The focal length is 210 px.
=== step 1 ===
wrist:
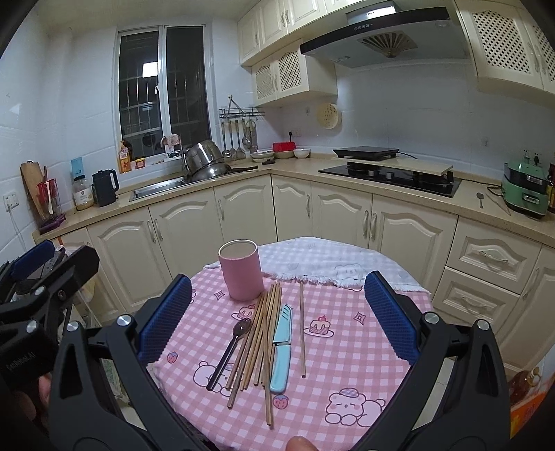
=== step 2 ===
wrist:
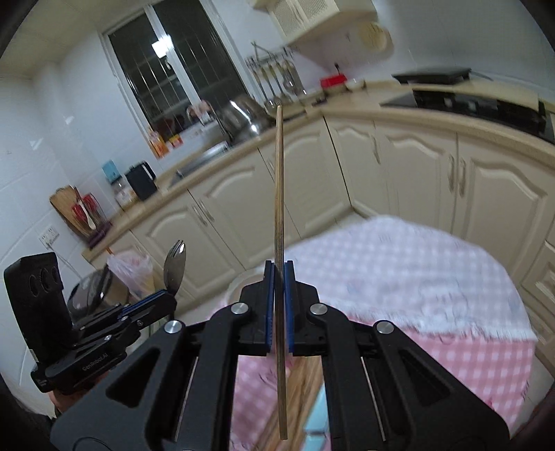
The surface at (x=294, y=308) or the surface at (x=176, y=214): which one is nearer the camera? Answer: Pretty sure it's the surface at (x=294, y=308).
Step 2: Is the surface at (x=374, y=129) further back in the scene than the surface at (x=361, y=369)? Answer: Yes.
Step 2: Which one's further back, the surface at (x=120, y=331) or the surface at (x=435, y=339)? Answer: The surface at (x=435, y=339) is further away.
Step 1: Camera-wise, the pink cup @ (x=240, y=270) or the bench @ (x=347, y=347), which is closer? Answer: The bench is in front.
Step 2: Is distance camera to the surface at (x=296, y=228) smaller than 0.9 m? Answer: No.
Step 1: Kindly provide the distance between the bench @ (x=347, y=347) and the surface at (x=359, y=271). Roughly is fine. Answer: It comes to 0.2 m.
